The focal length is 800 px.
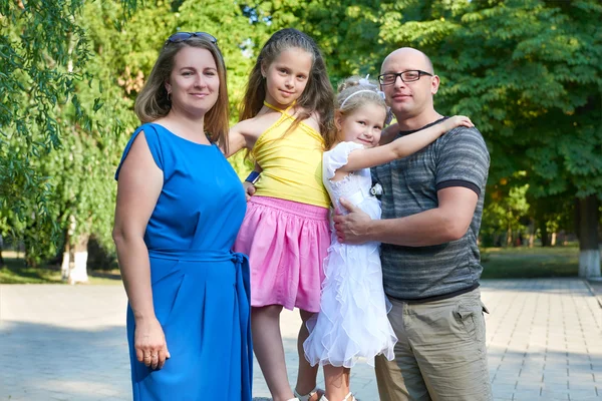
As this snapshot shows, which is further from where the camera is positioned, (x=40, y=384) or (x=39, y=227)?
(x=40, y=384)

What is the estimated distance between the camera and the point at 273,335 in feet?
12.2

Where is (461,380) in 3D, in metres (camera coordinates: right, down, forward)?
(0.69, 0.78, 3.47)

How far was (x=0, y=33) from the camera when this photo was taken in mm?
6254

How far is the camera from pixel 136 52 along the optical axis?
70.2 ft

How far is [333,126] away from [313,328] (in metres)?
0.95

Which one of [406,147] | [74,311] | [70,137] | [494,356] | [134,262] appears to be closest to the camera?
[134,262]

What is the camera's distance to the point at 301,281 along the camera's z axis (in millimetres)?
3670

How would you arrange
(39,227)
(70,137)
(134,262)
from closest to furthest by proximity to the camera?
(134,262)
(39,227)
(70,137)

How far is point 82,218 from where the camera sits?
19.7m

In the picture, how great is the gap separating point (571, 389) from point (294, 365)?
9.67 ft

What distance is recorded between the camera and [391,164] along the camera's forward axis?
140 inches

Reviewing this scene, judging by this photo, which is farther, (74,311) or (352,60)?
(352,60)

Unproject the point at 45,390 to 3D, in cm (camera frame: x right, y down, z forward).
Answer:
(-248, 185, 782)

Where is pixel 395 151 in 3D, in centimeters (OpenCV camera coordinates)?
(40, -21, 342)

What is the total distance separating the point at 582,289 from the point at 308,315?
1720 cm

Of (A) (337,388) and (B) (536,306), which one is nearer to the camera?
(A) (337,388)

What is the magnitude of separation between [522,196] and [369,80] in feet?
113

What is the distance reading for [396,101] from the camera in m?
3.51

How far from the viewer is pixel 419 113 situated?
3537 mm

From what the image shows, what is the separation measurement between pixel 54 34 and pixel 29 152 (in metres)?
0.93

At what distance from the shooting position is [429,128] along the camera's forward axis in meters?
3.42

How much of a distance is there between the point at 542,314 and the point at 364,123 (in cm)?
1138
